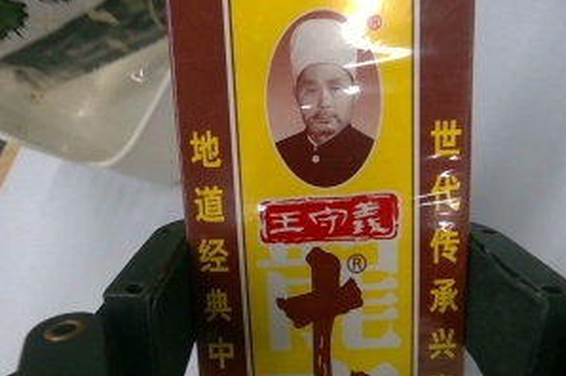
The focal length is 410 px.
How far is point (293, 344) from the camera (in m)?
0.081
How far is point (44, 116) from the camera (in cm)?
26.3
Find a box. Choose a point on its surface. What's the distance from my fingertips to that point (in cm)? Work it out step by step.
Where the fingertips would meet: pixel (316, 251), depth ≈ 11.4 cm
Box: pixel (320, 232), depth ≈ 7.6 cm
Ahead = object depth − fingertip depth = 7.6 − 11.4 = -3.8 cm
Right of the fingertips ≈ -0.3 cm
Down from the fingertips ≈ -0.6 cm
Straight-line distance = √(ahead² + right² + down²) = √((-3.8)² + (-0.3)² + (-0.6)²) = 3.9 cm
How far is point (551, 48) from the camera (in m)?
0.156
